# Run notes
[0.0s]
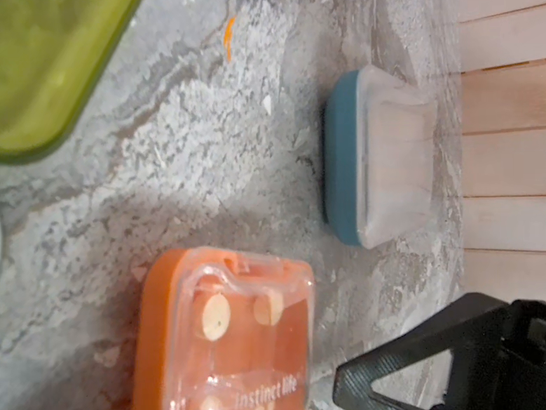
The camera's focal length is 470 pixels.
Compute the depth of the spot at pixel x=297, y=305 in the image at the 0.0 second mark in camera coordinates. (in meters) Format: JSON {"result_m": 0.135}
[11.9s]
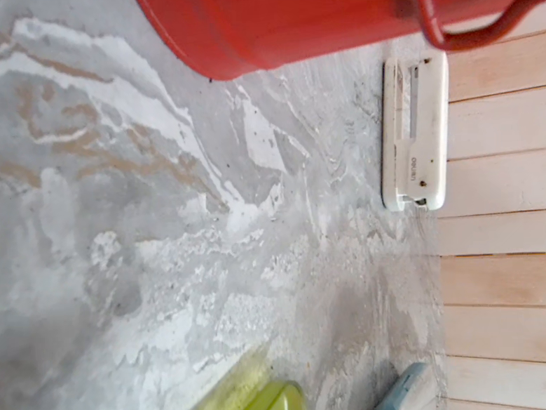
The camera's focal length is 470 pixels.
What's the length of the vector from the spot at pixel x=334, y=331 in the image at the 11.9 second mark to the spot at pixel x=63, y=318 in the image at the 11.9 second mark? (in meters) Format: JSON {"result_m": 0.166}
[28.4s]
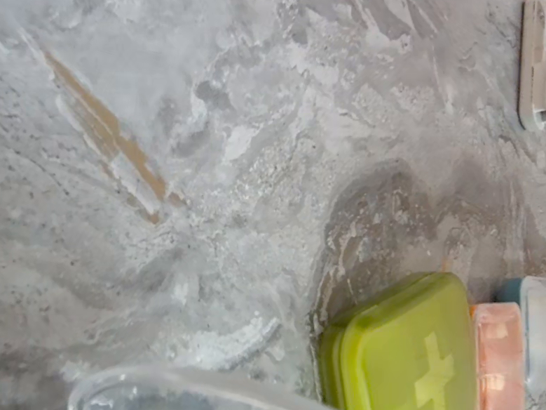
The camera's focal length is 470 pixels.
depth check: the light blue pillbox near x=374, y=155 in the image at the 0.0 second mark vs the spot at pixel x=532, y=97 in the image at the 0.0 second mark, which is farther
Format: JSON {"result": "spot at pixel x=532, y=97 in the image at the 0.0 second mark"}
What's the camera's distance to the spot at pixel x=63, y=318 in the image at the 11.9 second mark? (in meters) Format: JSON {"result_m": 0.092}
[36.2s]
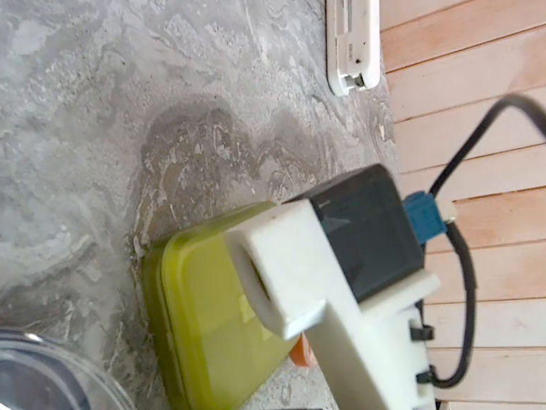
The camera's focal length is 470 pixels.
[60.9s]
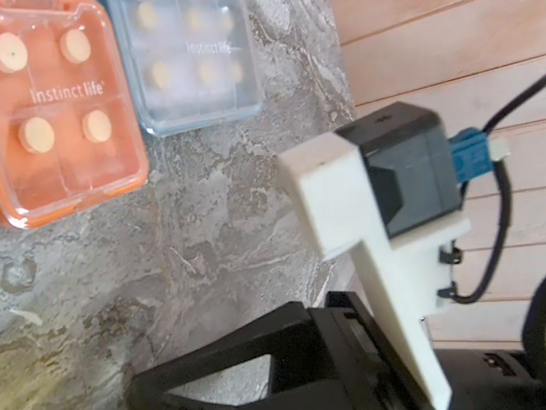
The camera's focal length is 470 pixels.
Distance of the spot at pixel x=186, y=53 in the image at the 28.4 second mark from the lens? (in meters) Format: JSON {"result_m": 0.152}
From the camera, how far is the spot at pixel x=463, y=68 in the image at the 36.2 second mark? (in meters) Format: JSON {"result_m": 0.675}
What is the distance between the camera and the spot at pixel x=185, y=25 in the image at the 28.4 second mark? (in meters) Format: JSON {"result_m": 0.153}
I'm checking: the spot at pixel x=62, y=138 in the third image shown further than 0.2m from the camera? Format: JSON {"result": false}
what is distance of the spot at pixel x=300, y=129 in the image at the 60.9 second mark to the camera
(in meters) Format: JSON {"result_m": 0.379}
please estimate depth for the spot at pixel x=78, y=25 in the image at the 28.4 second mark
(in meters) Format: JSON {"result_m": 0.125}
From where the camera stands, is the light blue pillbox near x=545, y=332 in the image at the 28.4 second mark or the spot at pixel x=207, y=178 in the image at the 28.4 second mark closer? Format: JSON {"result": "spot at pixel x=207, y=178 in the image at the 28.4 second mark"}
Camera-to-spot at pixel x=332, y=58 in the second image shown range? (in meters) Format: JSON {"result_m": 0.255}
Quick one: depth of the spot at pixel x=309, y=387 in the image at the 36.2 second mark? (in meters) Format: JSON {"result_m": 0.292}
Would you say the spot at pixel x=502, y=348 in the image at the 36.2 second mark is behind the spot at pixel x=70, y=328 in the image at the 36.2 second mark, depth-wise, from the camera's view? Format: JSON {"result": true}
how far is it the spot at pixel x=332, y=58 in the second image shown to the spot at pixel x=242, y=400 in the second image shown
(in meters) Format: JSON {"result_m": 0.171}
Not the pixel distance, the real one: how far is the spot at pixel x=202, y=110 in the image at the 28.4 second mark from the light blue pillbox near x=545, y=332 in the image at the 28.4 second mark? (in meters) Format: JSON {"result_m": 0.280}
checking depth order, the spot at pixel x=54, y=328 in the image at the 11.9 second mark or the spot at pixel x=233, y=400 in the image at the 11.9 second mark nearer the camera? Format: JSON {"result": "spot at pixel x=54, y=328 in the image at the 11.9 second mark"}
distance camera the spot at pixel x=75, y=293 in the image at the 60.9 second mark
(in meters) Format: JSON {"result_m": 0.170}
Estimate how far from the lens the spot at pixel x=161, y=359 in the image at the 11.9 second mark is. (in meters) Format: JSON {"result_m": 0.118}
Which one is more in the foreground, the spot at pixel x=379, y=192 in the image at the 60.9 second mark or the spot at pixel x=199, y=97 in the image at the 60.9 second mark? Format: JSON {"result": "spot at pixel x=379, y=192 in the image at the 60.9 second mark"}
